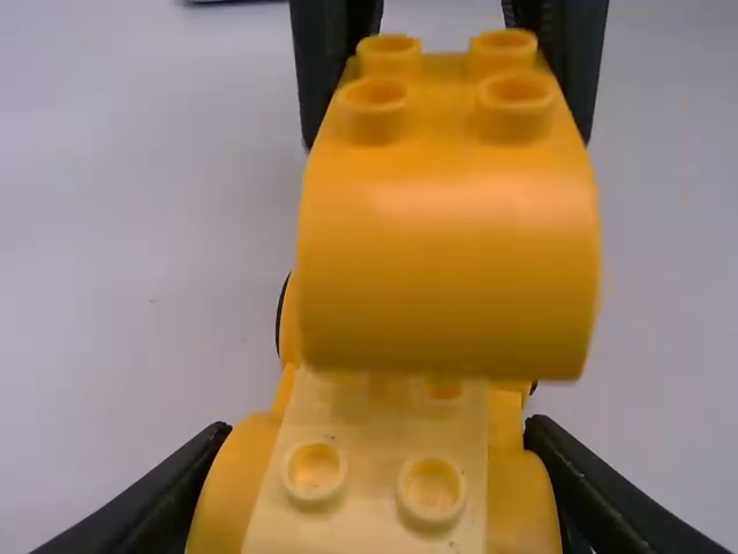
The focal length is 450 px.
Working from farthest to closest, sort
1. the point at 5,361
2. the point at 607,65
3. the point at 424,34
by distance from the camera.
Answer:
the point at 424,34 > the point at 607,65 > the point at 5,361

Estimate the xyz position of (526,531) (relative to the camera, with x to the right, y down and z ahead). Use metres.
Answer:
(0.020, 0.035, 0.062)

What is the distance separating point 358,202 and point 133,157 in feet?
0.63

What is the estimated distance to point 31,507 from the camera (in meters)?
0.10

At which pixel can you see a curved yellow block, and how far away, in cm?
(450, 266), 5.1 cm

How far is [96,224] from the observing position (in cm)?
17.2

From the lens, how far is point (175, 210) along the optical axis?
176 mm

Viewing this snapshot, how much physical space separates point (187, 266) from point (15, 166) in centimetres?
12.0

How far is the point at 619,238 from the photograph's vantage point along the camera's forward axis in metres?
0.15

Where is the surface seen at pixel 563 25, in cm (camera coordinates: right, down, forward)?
(2.8, -3.8, 6.7)

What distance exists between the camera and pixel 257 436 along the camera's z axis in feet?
0.24

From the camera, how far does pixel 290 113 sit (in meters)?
0.23

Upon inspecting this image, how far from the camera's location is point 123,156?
0.20m

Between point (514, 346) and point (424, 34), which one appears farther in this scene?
point (424, 34)

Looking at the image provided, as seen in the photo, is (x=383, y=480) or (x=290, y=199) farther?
(x=290, y=199)

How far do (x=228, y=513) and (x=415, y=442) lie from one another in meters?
0.03

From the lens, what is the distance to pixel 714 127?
20.2 cm
